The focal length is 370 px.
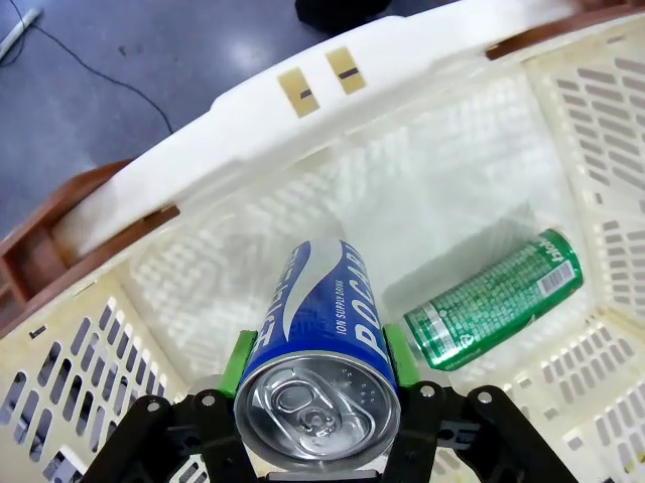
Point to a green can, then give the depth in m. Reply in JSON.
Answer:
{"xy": [494, 298], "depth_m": 0.216}

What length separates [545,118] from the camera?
23.0 cm

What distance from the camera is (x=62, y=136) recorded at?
92.6 cm

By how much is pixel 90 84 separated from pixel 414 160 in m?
1.105

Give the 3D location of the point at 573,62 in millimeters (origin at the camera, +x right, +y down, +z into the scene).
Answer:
(162, -119, 172)

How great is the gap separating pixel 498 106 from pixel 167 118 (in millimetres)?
935

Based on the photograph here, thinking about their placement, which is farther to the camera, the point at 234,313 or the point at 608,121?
the point at 234,313

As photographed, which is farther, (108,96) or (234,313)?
(108,96)

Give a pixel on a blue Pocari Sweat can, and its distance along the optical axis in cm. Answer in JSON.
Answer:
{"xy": [325, 303], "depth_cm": 12.8}

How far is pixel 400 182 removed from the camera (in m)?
0.241

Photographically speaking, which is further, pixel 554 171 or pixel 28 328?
pixel 554 171

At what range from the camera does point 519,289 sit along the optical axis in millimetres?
212

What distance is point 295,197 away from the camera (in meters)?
0.242

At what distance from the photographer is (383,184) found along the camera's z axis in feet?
0.791

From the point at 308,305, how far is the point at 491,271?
0.158 metres

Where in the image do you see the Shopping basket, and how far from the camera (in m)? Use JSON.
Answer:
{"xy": [303, 91], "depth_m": 0.047}

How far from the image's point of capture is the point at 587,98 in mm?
179

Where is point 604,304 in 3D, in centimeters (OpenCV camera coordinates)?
(25.5, 5.1, 25.6)

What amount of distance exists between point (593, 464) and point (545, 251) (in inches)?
5.85

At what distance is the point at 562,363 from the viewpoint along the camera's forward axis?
0.247 metres
